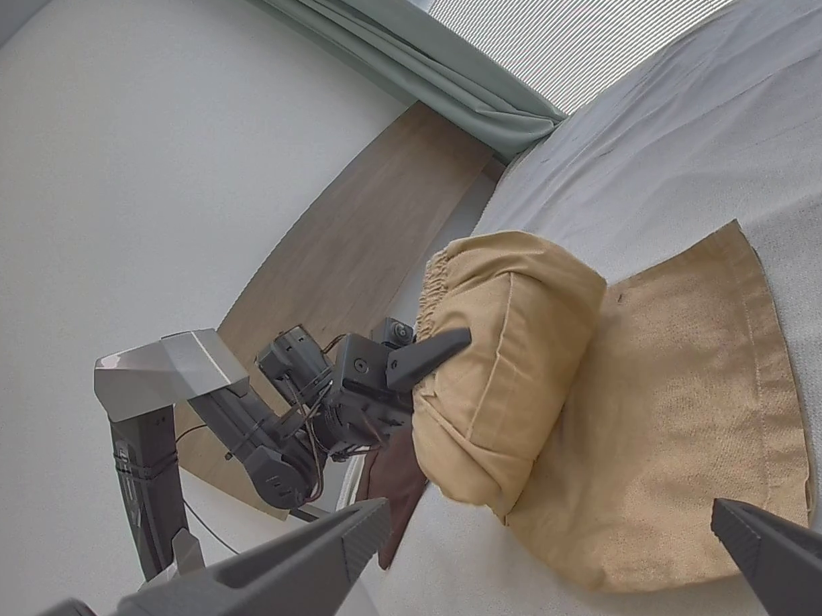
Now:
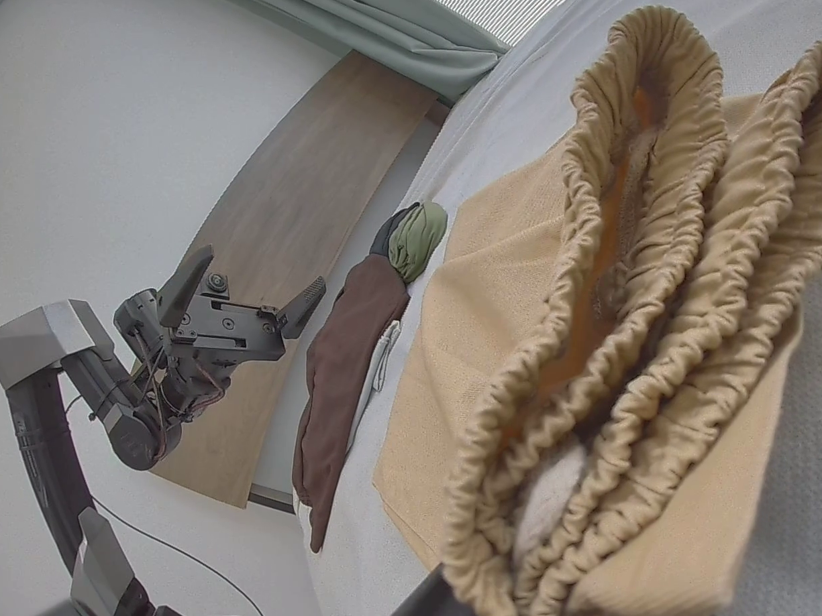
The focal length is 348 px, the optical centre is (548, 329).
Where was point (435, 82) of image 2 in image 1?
[494, 142]
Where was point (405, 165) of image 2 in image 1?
[462, 217]
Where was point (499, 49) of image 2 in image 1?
[555, 116]
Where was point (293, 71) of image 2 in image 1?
[361, 113]
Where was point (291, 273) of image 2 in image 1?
[353, 308]
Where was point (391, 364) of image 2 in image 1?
hidden
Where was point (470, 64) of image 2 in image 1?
[528, 129]
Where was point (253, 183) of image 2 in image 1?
[322, 219]
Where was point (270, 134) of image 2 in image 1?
[340, 174]
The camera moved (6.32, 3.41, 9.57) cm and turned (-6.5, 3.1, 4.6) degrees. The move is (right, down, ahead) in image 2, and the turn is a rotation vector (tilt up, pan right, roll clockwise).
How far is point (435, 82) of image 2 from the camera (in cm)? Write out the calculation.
Match in image 1: (494, 142)
Lens distortion: too large to triangulate
Depth ≈ 106.1 cm
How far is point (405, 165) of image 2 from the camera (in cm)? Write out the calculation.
Match in image 1: (462, 217)
Lens distortion: too large to triangulate
Depth ≈ 107.5 cm
